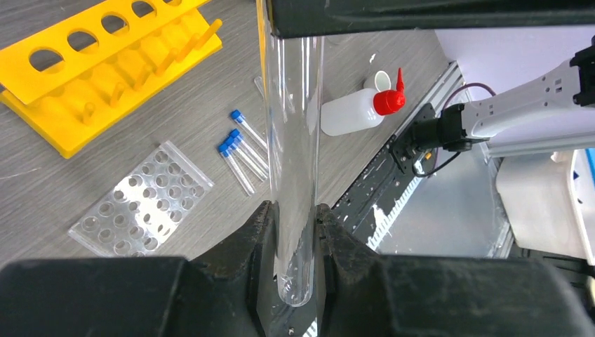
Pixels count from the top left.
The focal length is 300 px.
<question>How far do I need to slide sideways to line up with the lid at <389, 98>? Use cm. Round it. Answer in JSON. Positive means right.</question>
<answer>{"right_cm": 13}</answer>
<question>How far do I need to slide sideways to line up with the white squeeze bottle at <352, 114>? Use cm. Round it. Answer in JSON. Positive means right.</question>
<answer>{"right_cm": 9}</answer>
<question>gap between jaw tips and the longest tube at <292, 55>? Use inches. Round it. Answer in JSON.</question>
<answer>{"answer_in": 3}</answer>
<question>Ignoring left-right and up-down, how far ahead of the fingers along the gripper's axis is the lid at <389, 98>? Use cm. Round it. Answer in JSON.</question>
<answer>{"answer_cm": 26}</answer>
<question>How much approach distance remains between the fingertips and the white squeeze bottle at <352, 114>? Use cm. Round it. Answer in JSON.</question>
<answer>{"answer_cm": 27}</answer>
